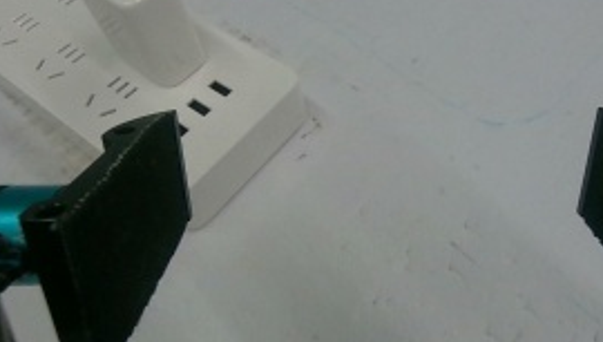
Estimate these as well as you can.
> how far away is the surface at (10, 121) from the camera in this shot
Roughly is fine. Answer in a sentence.
In camera coordinates, the surface at (10, 121) has a depth of 28 centimeters.
> Could you estimate how far the surface at (436, 316) is from the camera? Roughly is fine. Answer in a sentence.
The estimated depth of the surface at (436, 316) from the camera is 19 centimeters.
> depth check: the surface at (32, 291) beyond the surface at (470, 86)? Return a boolean.
False
> Now find how far the surface at (470, 86) is from the surface at (10, 121). Roughly is fine. Answer in a sentence.
The surface at (470, 86) lies at a distance from the surface at (10, 121) of about 25 centimeters.
> Estimate depth: the surface at (224, 244). Roughly is fine. Answer in a sentence.
The range from the camera to the surface at (224, 244) is 22 centimeters.
